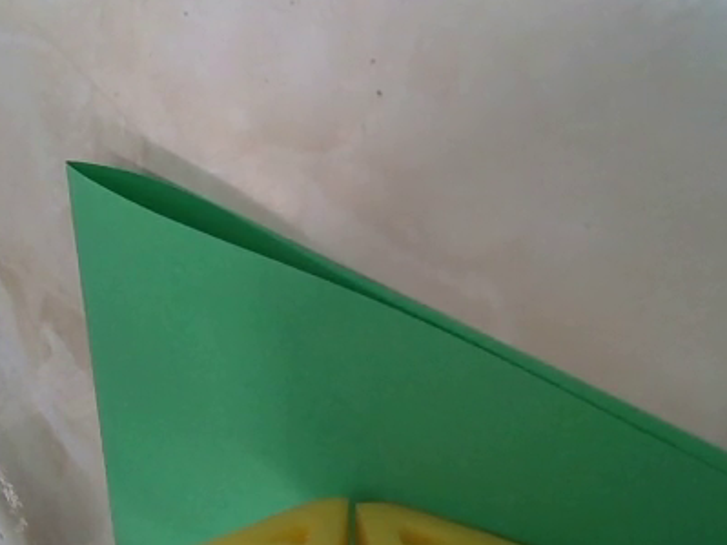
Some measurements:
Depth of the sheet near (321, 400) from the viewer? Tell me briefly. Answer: 0.086 m or so.
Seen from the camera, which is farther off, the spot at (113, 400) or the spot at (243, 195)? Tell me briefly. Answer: The more distant is the spot at (113, 400).
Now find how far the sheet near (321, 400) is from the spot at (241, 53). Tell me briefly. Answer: roughly 0.041 m
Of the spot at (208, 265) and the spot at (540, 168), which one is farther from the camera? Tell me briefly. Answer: That would be the spot at (208, 265).
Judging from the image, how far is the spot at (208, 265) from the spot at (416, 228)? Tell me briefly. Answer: Approximately 0.031 m.
